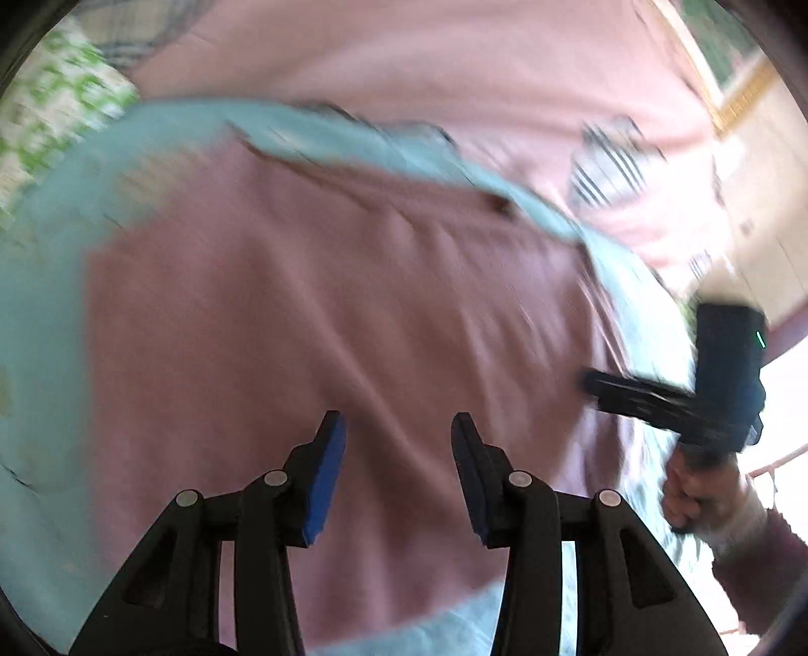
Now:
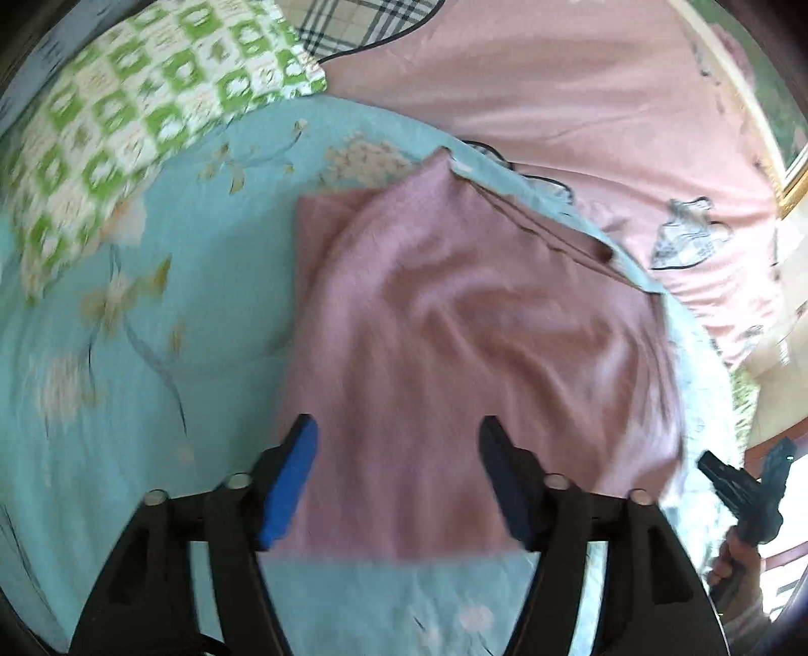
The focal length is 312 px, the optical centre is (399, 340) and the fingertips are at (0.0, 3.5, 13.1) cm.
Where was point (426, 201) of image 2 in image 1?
[223, 202]
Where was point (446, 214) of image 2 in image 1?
[251, 214]
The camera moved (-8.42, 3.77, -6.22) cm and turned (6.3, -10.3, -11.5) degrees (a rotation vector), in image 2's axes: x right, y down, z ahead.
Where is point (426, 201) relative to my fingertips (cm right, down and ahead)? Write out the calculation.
Match in image 1: (223, 202)
Lens distortion: too large to triangulate
Depth by eye ~ 23.4 cm
Right of the camera ~ 2.2 cm
Down from the camera ~ -11.3 cm
From the fingertips = (right, down, depth) - fingertips = (2.2, -11.3, 23.4) - (0.0, 3.5, 13.1) = (2.2, -14.8, 10.3) cm
Would closing now pinch that exact spot? no
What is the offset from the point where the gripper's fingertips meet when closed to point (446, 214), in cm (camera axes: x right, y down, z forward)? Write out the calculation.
Match in image 1: (251, 214)
Lens distortion: too large to triangulate
Depth by eye ~ 23.8 cm
Right of the camera ~ 3.8 cm
Down from the camera ~ -10.3 cm
From the fingertips = (right, down, depth) - fingertips = (3.8, -10.3, 23.8) - (0.0, 3.5, 13.1) = (3.8, -13.8, 10.7) cm
Would closing now pinch that exact spot? no
